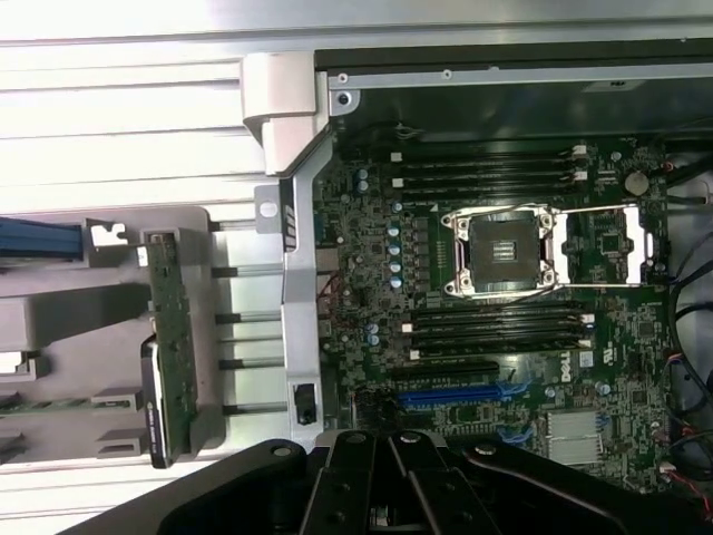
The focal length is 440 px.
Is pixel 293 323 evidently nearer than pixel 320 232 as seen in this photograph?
Yes

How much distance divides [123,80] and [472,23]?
30.1 cm

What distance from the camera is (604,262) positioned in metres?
0.36

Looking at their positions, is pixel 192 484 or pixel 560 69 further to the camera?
pixel 560 69

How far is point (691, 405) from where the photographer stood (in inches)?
14.60

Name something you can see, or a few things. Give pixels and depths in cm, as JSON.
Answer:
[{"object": "holder", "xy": [68, 313], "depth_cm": 26.6}, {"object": "case wall", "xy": [300, 278], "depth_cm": 21.9}, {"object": "processor socket", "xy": [502, 254], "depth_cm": 36.0}, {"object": "motherboard", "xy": [368, 256], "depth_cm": 35.8}, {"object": "gpu", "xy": [169, 334], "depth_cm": 31.0}]

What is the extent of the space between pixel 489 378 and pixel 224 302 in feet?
0.76

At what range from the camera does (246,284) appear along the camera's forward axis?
377 mm

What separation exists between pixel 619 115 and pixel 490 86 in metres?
0.15

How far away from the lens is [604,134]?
35.6 centimetres

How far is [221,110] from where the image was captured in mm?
370

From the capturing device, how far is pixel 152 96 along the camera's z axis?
36.8 cm

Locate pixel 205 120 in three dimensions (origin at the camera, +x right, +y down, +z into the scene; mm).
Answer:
(-127, -129, 370)

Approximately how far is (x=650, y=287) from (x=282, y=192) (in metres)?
0.33

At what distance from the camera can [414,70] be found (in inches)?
8.16

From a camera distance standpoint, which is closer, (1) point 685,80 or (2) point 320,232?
(1) point 685,80

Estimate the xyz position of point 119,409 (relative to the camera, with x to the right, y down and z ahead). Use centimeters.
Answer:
(-18.8, 10.9, 34.7)

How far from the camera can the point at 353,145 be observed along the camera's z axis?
34.5cm
